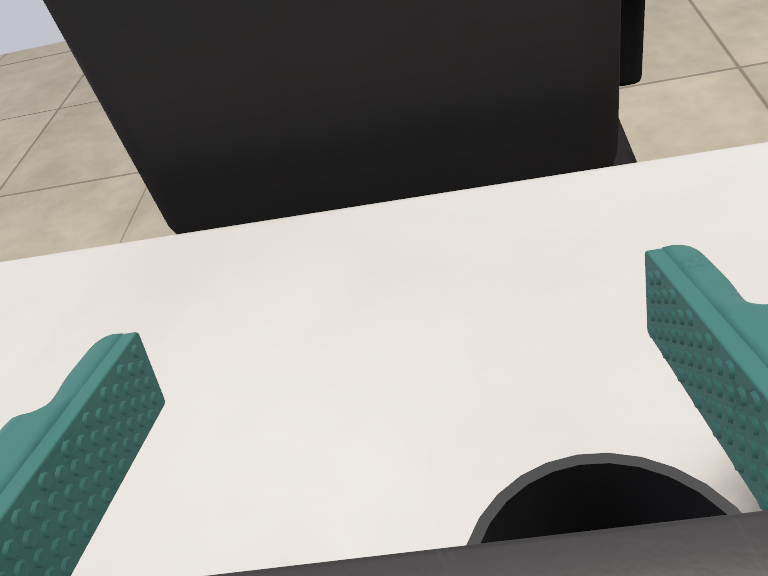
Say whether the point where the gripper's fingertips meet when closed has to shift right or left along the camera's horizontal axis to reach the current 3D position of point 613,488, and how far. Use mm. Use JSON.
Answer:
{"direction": "right", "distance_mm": 80}

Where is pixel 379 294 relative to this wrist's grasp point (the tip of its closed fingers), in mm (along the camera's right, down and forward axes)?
(-5, -5, 353)

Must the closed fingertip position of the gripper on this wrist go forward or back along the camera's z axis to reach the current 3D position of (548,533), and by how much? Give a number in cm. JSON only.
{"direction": "forward", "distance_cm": 10.6}

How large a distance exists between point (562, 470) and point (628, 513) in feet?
0.125

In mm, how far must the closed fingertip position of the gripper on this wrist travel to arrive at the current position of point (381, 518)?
254

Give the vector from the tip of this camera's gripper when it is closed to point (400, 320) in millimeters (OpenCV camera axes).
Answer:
(10, 13, 329)

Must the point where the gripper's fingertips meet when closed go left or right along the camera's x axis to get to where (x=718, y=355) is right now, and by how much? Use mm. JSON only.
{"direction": "right", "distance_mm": 52}

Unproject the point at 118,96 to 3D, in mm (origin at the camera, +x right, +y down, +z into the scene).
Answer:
(-247, -178, 637)

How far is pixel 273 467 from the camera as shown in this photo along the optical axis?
0.416m

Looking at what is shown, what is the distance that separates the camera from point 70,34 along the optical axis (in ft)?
1.970

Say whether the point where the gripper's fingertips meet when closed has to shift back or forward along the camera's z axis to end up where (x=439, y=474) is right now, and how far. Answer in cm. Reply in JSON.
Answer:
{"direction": "forward", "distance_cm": 23.6}

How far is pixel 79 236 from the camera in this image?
6.730 ft

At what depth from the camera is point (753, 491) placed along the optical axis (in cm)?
10.4

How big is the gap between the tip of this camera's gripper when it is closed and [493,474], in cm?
25.5

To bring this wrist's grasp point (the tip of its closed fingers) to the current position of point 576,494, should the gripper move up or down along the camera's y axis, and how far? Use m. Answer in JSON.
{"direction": "down", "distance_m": 0.065}

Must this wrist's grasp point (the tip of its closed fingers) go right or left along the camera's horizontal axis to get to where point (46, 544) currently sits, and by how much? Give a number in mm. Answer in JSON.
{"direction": "left", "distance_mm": 56}

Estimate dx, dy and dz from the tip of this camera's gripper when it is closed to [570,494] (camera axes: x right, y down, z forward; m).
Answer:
(0.066, 0.064, 0.092)

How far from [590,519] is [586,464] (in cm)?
3.8

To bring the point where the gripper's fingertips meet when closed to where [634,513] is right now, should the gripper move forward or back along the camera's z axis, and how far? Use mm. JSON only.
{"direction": "forward", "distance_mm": 96}

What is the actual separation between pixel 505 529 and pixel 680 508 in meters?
0.059
